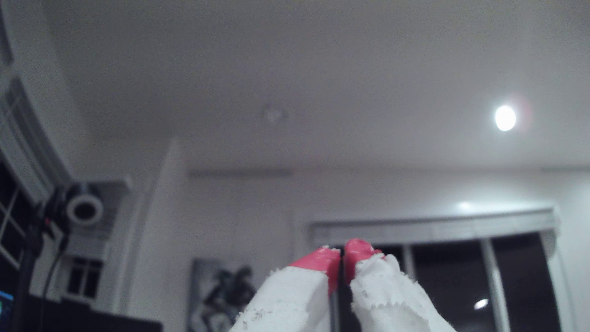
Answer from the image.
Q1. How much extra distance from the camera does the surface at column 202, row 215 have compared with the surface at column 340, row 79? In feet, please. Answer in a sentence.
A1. From the camera, the surface at column 202, row 215 is more distant than the surface at column 340, row 79 by 1.3ft.

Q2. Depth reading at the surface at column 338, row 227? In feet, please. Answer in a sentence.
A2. The estimated depth of the surface at column 338, row 227 from the camera is 6.8ft.

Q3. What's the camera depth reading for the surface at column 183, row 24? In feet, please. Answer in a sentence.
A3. Looking through the camera, the surface at column 183, row 24 is about 5.0ft away.

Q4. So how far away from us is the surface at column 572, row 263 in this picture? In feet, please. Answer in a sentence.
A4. The range from the camera to the surface at column 572, row 263 is 5.8ft.

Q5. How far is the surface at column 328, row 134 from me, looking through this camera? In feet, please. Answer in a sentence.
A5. Measured from the camera, the surface at column 328, row 134 is 6.7ft away.

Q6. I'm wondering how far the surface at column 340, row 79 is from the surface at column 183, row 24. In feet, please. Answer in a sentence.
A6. As the crow flies, the surface at column 183, row 24 to the surface at column 340, row 79 is 2.6ft.

